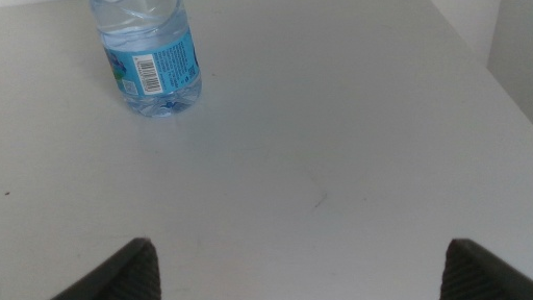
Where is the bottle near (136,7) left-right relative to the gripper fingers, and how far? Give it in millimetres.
104 millimetres to the left
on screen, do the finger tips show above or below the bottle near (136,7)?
below
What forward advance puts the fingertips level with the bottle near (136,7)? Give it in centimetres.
24.0 centimetres
